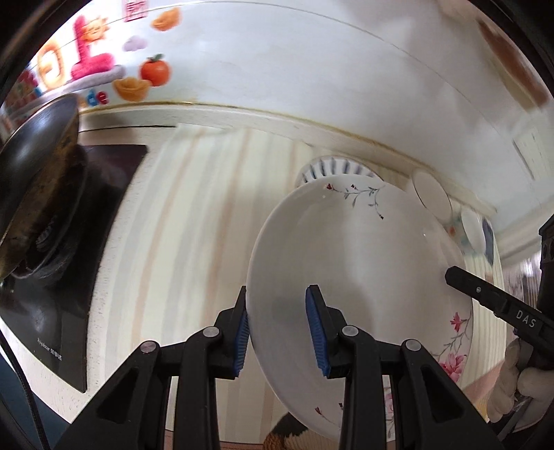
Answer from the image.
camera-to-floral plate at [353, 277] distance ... 158 millimeters
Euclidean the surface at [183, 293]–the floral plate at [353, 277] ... 177 millimeters
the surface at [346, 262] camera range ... 159 millimeters
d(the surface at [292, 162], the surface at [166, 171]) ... 192 millimeters
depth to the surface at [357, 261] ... 161 millimeters
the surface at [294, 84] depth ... 257 millimeters
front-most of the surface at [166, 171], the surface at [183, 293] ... the surface at [183, 293]
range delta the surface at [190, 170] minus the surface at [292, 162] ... -42 millimeters
